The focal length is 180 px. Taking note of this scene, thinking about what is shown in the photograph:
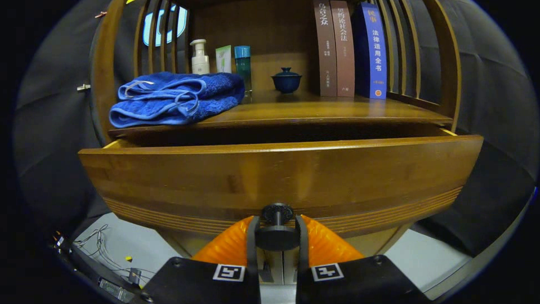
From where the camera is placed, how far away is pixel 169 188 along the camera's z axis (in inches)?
5.94

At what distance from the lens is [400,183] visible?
0.460ft

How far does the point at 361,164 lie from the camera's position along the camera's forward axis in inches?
5.16

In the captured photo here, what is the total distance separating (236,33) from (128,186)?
51.1 centimetres

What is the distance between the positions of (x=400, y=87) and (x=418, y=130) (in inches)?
7.25

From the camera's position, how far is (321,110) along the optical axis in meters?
0.211

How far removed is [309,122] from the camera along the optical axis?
0.179m

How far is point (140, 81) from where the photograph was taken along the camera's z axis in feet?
0.649

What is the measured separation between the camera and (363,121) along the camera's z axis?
0.174 m

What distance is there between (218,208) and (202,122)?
0.349ft

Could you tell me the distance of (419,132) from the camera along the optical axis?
178 mm

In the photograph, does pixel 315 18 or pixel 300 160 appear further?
pixel 315 18

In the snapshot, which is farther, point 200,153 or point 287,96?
point 287,96

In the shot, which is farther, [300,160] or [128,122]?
[128,122]

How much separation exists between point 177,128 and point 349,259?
0.692 ft

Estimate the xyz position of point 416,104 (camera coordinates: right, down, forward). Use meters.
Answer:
(0.270, -0.098, 0.245)

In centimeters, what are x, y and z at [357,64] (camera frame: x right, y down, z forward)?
(19.6, -22.7, 33.5)
